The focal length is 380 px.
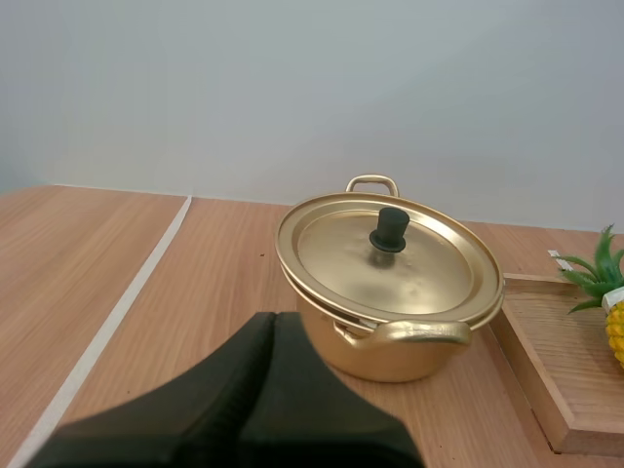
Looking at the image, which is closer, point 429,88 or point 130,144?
point 429,88

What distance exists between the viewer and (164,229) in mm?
424

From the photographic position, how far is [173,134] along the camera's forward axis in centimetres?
45.5

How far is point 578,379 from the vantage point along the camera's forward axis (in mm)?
281

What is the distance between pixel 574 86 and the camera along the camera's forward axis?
1.368ft

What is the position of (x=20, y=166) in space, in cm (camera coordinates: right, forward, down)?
(-38.4, 48.3, -8.6)

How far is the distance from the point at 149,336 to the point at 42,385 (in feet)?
0.232

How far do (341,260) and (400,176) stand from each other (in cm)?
24.4

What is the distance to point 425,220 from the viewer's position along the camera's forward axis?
338 mm

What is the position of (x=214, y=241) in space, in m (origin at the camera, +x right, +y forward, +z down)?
(-0.113, 0.413, 0.009)

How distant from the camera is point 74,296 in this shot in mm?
321

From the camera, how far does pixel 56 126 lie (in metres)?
0.454

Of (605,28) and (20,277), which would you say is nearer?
(20,277)

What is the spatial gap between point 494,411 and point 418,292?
0.103 metres

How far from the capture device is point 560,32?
389mm

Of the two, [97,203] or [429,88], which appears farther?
[97,203]

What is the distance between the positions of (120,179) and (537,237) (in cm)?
54.7
